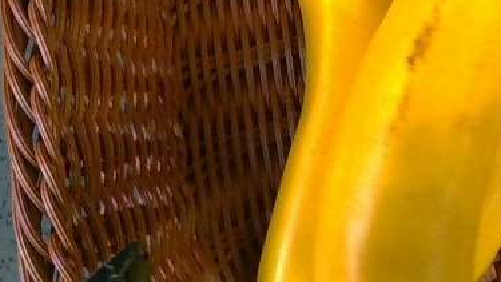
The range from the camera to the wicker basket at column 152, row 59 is 19.1 cm.
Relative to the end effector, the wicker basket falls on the left.
